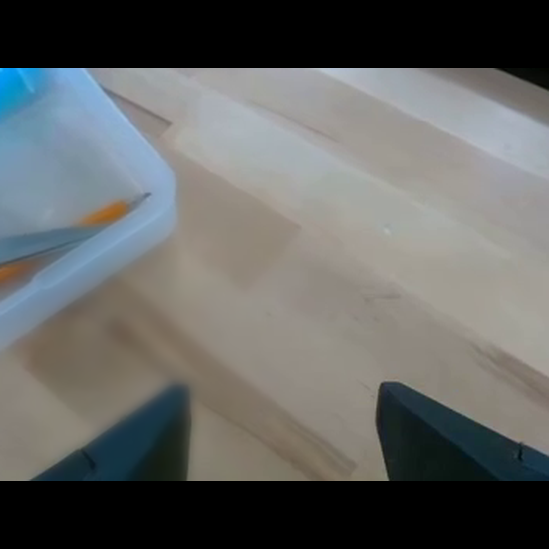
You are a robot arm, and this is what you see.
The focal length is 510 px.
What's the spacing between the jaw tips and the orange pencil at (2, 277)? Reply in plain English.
That's about 18.9 cm.

